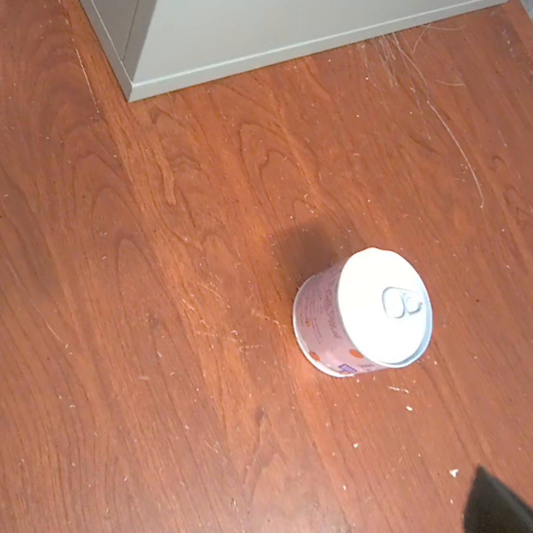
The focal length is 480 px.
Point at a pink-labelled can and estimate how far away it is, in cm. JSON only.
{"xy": [364, 313], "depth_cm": 31.5}
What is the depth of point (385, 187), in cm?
44.1
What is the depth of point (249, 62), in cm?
41.1
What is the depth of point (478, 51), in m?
0.565
